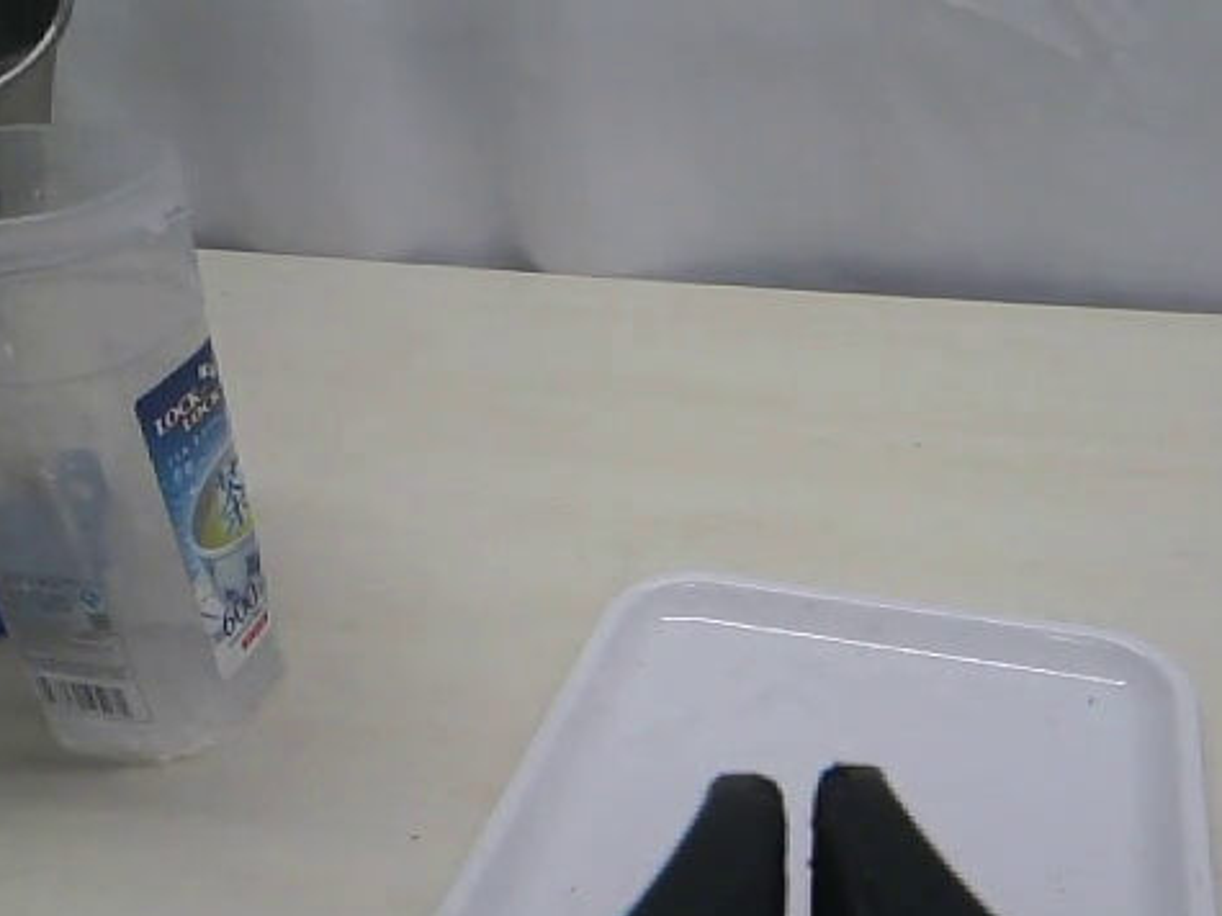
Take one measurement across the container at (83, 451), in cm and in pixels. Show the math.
Actual size ≈ 18.3 cm
Opposite edges: (17, 129), (149, 758)
Size in pixels = √((149 − 17)² + (758 − 129)²) = 643 px
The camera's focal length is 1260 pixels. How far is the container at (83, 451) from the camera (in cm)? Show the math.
Distance = focal length × actual size ÷ size in pixels = 1260 × 18.3 ÷ 643 = 35.9 cm
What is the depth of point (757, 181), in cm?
71.8
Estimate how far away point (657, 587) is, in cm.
46.7
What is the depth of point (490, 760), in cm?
40.6
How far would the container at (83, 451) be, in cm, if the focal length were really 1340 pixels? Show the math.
Distance = focal length × actual size ÷ size in pixels = 1340 × 18.3 ÷ 643 = 38.1 cm
